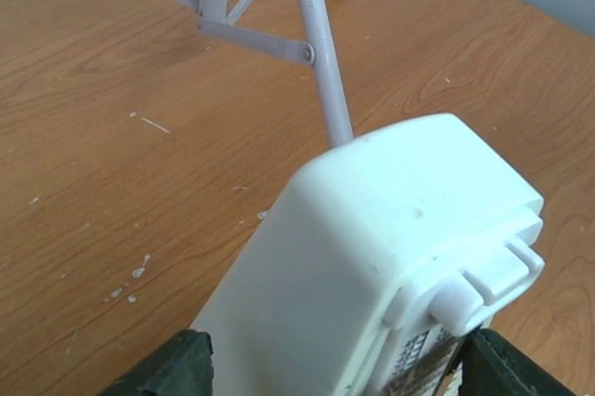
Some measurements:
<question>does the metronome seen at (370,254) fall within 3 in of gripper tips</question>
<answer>yes</answer>
